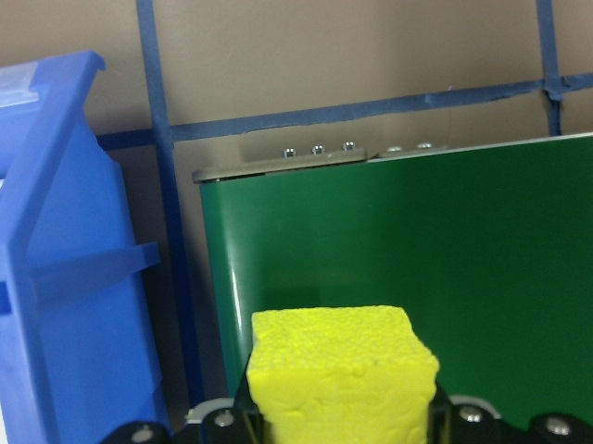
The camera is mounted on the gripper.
Question: In this picture, how far from the camera is pixel (326, 101)? A rough figure will do.
Answer: I'd say 26 cm.

Question: If I drew a straight line from pixel (326, 101) to pixel (195, 265), how long would it be? A rough figure will do.
Answer: Best guess: 13 cm.

Question: what is distance between pixel (197, 251) and pixel (21, 87)
A rough figure will do.
Answer: Around 12 cm.

Question: please estimate depth for pixel (197, 251)
A rough figure will do.
Answer: The depth is 27 cm.

Question: When you look at this picture and think about how far things are from the camera, which would you say is nearer, pixel (410, 107) or pixel (21, 87)?
Answer: The nearer one is pixel (21, 87).

Question: dist pixel (410, 107) to pixel (135, 228)? A rough figure will do.
Answer: I get 18 cm.

Question: Find the depth of pixel (135, 228). A rough figure will do.
Answer: Pixel (135, 228) sits about 26 cm away.

